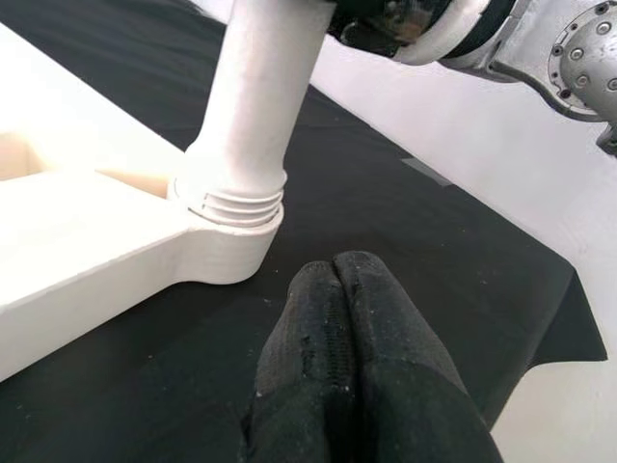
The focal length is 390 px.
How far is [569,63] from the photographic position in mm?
183

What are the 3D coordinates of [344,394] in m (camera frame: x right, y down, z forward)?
(0.005, 0.025, 0.061)

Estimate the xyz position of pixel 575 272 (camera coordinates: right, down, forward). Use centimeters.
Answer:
(31.5, 4.9, 46.5)

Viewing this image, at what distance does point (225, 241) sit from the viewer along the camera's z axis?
21.7 cm

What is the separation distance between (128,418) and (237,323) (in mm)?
73

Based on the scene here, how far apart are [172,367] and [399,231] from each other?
266mm

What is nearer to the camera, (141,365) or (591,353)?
(141,365)

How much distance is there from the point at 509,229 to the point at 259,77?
0.444m

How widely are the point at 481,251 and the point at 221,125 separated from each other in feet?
1.120

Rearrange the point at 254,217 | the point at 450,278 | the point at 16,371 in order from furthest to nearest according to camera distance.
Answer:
the point at 450,278 → the point at 254,217 → the point at 16,371

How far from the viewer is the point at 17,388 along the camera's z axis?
0.159 metres

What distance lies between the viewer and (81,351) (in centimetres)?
18.0

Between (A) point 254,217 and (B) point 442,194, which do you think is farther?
(B) point 442,194

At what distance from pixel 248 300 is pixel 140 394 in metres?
0.082

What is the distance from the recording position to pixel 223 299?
23.5cm

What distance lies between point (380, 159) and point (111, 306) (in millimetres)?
410

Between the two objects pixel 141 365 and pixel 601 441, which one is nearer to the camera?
pixel 141 365

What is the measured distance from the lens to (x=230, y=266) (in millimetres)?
231

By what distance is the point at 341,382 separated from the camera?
6.1 centimetres

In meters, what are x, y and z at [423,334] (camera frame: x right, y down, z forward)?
(0.019, 0.017, 0.066)

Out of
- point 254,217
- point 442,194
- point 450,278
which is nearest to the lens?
point 254,217

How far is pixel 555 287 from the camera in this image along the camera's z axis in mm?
430

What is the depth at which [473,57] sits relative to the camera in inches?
7.57
